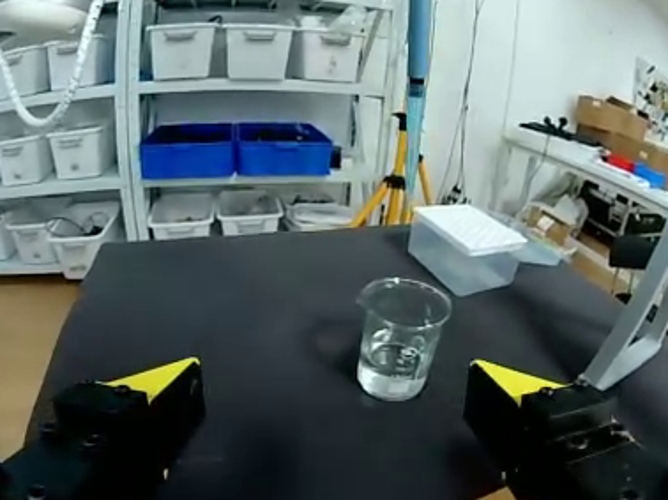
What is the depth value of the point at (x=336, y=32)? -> about 1.34 m
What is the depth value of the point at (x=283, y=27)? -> about 1.27 m
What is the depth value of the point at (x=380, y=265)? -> about 0.48 m
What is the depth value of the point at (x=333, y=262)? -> about 0.48 m
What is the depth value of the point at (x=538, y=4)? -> about 2.12 m
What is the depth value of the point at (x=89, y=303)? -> about 0.34 m
